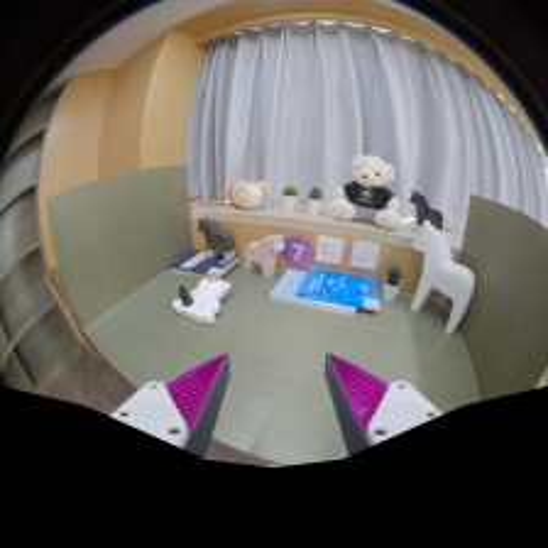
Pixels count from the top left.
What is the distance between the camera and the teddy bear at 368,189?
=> Roughly 62.2 cm from the viewpoint.
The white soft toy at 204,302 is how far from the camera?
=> It's roughly 52.4 cm from the lens.
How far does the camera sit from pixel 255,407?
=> Around 31.2 cm.
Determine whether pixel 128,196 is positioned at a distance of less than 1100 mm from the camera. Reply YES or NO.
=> YES
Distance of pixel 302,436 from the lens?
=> Maybe 26.0 cm.
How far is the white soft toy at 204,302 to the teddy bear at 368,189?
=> The distance is about 60.9 cm.
